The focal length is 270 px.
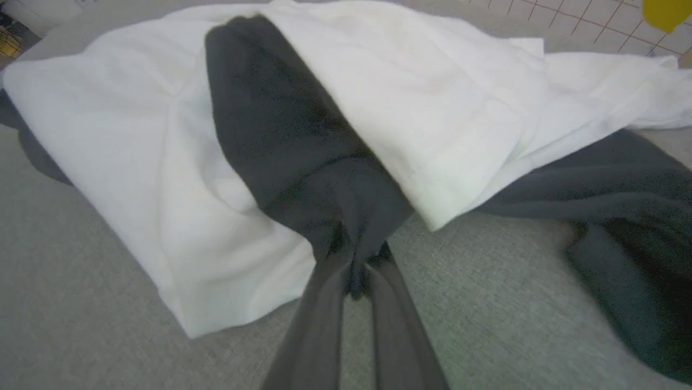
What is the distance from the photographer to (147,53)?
0.162 metres

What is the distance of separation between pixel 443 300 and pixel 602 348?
0.213ft

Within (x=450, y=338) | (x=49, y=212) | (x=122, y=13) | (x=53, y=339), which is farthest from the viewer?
(x=122, y=13)

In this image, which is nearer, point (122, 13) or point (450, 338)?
point (450, 338)

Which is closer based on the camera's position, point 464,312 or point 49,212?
point 464,312

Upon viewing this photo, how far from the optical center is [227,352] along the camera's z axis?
11.9cm

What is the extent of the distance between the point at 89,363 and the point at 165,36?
0.622ft

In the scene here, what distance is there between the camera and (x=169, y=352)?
0.403 feet

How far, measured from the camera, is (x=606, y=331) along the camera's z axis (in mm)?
105

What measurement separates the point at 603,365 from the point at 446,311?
63mm

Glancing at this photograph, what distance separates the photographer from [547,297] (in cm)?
11.3

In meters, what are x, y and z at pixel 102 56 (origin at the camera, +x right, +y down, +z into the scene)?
(-0.153, -0.086, 0.159)

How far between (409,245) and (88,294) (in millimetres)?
176

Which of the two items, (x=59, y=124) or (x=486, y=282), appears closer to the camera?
(x=486, y=282)

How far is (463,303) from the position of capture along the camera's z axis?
0.116m

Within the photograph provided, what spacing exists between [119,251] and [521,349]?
0.207 m

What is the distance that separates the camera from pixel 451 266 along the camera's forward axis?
123 mm

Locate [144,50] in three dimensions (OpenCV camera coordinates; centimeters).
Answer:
(-12.7, -9.0, 16.2)

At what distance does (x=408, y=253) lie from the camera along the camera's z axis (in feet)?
0.418

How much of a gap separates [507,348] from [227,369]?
12.0cm

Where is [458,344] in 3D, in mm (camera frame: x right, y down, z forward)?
(47, 62, 109)

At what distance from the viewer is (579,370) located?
10.1cm

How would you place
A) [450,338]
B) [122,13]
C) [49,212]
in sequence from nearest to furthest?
[450,338], [49,212], [122,13]
